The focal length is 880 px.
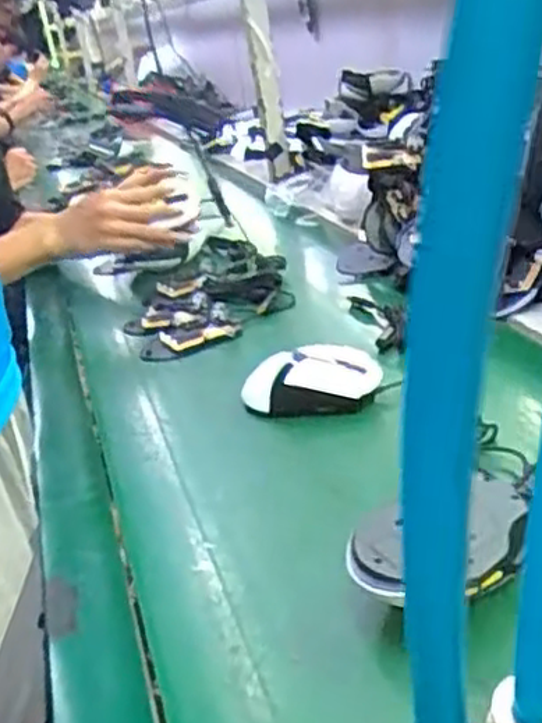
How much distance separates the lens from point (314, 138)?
188.3 cm

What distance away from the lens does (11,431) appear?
2.249ft

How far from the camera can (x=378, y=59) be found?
2.568 meters

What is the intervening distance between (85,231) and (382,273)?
39.7 centimetres

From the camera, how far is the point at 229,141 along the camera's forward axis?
2700 mm

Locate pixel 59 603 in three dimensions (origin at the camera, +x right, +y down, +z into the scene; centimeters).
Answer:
(-13.5, 15.4, 57.3)

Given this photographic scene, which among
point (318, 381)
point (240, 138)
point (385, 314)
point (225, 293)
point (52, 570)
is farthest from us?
point (240, 138)

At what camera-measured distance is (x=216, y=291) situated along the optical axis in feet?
3.745

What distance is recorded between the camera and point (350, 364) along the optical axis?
788 millimetres

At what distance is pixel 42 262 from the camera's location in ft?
4.315

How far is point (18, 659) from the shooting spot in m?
0.614

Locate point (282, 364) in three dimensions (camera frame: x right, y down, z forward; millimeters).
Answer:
(10, 2, 805)

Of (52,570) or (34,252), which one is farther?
(34,252)

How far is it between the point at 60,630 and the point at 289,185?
130.5 cm

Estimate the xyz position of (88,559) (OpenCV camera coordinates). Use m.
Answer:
(-0.124, 0.134, 0.611)

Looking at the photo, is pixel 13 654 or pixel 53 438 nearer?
pixel 13 654

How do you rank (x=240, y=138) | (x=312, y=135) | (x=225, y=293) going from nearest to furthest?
1. (x=225, y=293)
2. (x=312, y=135)
3. (x=240, y=138)

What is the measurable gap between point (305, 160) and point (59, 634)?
1.379m

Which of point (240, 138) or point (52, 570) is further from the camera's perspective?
point (240, 138)

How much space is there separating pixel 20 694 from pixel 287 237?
3.198 feet

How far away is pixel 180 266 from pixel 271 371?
53.2 centimetres

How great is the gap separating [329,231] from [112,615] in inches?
40.11

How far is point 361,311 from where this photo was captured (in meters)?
1.011
